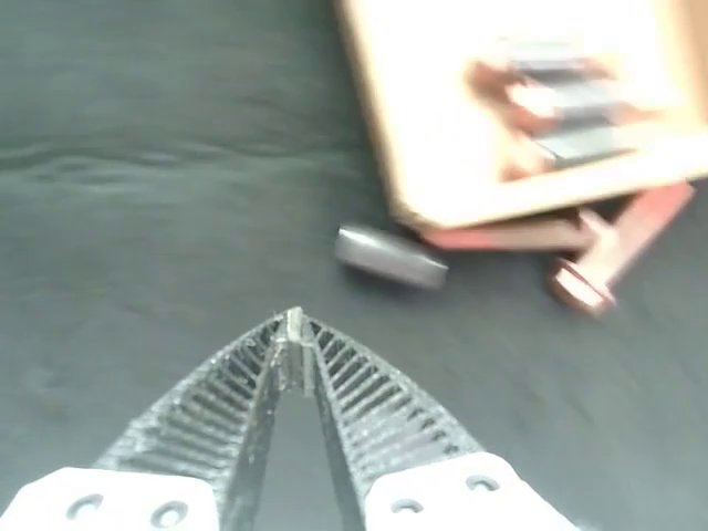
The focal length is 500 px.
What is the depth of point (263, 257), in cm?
18.8
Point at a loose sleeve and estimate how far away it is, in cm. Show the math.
Pixel: (389, 254)
Edges: (337, 239), (445, 275)
Size in the image = sqrt((445 - 337)^2 + (275 - 239)^2) = 114 px
Physical size: about 4.5 cm
Distance from the camera = focal length * physical size / size in the image = 500 * 4.5 / 114 = 19.7 cm
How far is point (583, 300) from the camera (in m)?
0.198
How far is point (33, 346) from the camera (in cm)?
17.8
